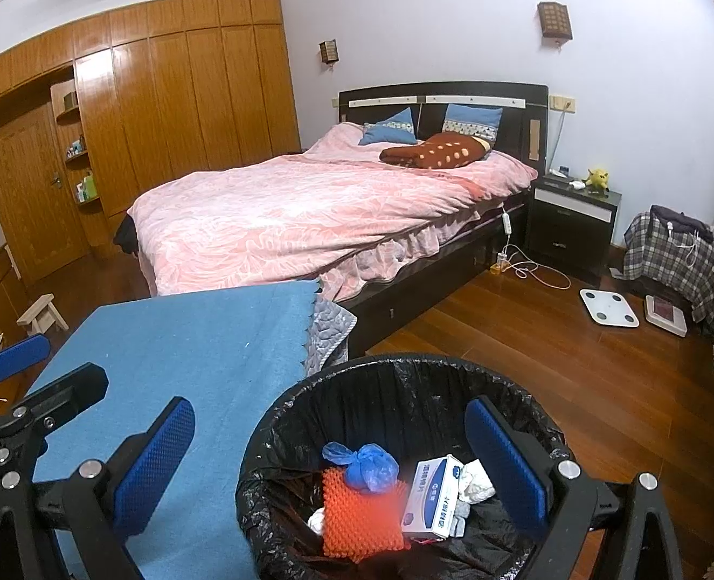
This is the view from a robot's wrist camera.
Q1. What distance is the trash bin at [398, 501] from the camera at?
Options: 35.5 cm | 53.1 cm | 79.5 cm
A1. 35.5 cm

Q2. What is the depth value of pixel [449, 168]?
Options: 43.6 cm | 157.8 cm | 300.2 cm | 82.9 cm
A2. 157.8 cm

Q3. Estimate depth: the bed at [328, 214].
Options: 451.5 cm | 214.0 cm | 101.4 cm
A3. 101.4 cm

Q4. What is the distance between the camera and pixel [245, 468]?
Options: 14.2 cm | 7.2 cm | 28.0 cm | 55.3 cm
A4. 28.0 cm

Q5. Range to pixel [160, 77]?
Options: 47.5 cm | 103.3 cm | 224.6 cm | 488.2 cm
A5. 224.6 cm

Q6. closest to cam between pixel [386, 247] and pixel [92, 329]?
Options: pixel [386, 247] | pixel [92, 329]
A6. pixel [92, 329]

